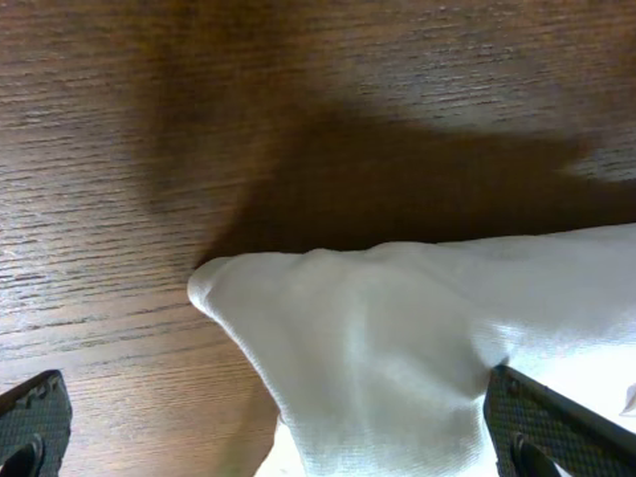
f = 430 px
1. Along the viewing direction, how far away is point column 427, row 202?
0.122 m
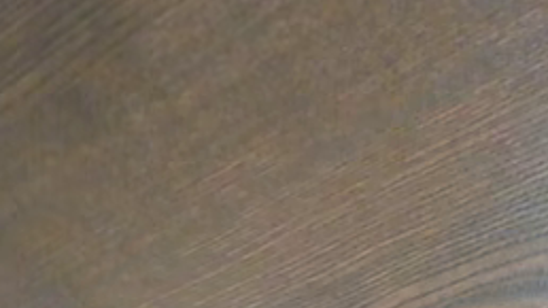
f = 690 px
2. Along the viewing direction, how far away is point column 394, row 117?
0.269 m
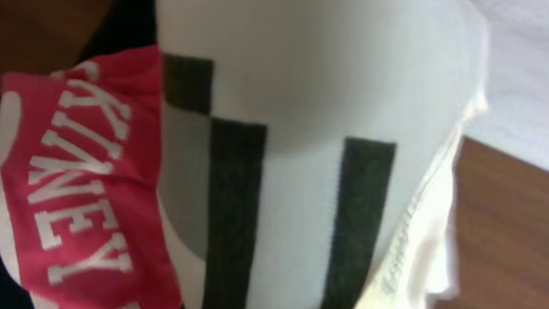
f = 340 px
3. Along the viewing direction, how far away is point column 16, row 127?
0.185 m
